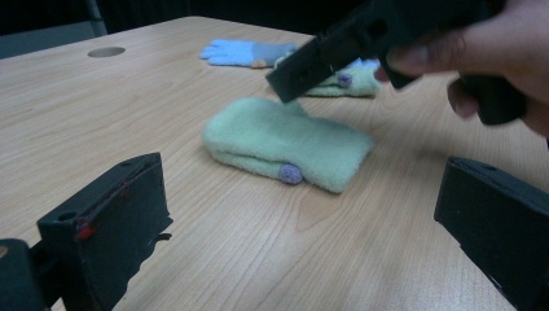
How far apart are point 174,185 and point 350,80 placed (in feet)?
0.665

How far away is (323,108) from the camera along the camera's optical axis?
27.4 cm

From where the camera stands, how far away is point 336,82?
0.288 m

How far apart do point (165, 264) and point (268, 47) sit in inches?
12.22

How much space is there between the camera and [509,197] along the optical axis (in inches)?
2.57

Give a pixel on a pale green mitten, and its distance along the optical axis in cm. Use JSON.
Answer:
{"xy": [285, 147], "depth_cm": 18.6}

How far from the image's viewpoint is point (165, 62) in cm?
36.9

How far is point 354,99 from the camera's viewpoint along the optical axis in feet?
0.957

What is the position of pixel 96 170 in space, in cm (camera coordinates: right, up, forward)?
(-12.4, -1.1, 19.5)

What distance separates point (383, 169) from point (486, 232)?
0.132 m

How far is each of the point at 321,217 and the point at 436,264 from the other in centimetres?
6.2

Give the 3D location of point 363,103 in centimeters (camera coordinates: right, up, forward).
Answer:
(9.2, 5.3, 28.5)

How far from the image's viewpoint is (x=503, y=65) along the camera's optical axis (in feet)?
0.441

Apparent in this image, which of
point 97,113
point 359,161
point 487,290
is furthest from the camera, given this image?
point 97,113

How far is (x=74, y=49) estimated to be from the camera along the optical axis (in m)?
0.415

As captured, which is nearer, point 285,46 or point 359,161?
point 359,161

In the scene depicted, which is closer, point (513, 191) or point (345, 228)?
point (513, 191)

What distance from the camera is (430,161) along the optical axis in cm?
21.0
